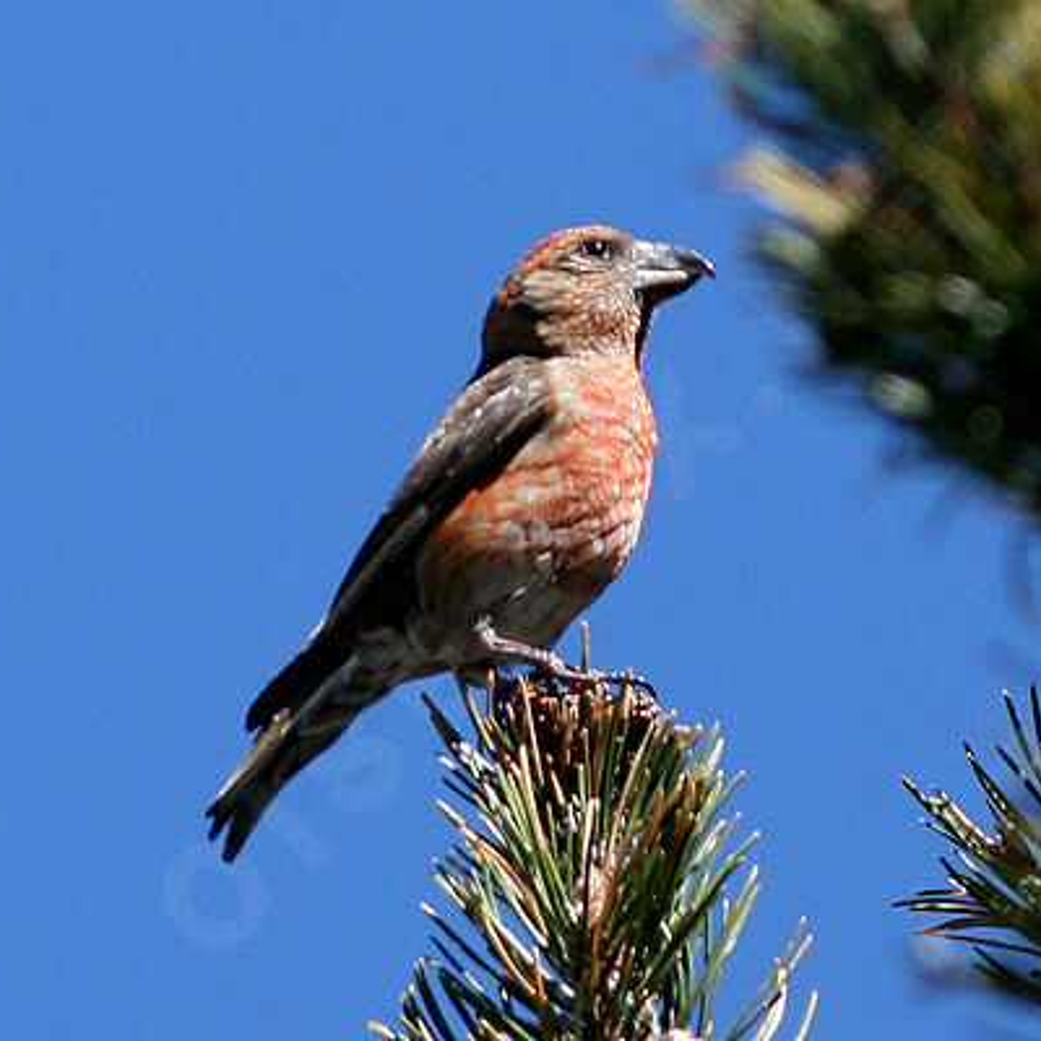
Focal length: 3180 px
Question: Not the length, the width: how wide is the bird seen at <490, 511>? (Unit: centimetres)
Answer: 4.7 cm

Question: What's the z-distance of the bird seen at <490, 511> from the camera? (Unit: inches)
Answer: 25.7 in

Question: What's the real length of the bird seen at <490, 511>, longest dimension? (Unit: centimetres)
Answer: 16.0 cm

